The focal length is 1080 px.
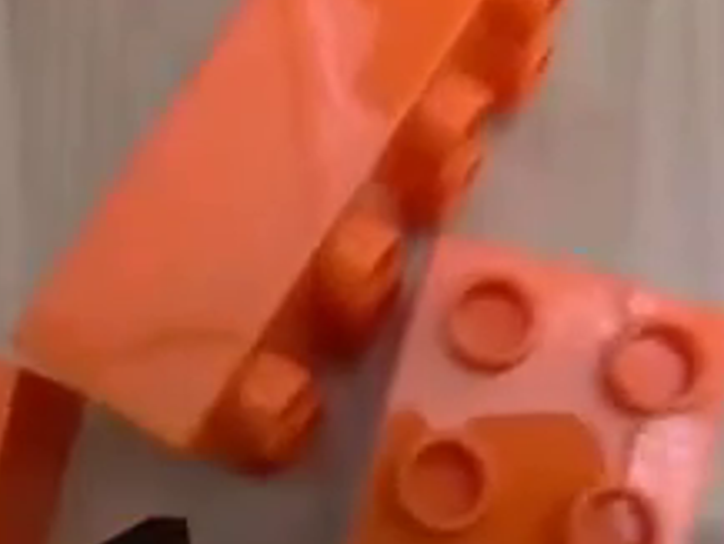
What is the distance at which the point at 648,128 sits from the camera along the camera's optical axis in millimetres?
129

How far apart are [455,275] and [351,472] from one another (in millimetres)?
31

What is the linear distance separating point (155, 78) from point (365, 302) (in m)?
0.049

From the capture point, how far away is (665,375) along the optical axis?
3.90 inches

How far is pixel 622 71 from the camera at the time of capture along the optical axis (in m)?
0.131

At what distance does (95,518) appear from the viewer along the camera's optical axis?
12.2 cm

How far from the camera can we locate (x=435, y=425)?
0.322 feet

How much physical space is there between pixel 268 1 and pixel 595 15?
49 millimetres

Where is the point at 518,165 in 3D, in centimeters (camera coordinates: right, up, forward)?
(1.9, 1.2, 12.9)

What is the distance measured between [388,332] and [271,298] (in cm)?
3.0

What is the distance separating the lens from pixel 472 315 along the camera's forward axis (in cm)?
10.2

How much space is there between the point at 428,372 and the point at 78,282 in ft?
0.108

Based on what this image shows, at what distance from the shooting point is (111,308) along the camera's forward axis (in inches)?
3.78

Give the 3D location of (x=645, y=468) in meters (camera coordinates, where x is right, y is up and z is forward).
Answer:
(0.026, -0.018, 0.096)

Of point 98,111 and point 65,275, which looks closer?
point 65,275

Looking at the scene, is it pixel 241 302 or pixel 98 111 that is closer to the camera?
pixel 241 302

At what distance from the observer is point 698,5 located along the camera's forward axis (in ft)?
0.434

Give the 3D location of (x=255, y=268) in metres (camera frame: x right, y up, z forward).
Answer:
(-0.009, 0.000, 0.096)

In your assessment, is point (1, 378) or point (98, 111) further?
point (98, 111)

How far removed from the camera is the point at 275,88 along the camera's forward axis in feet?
0.327
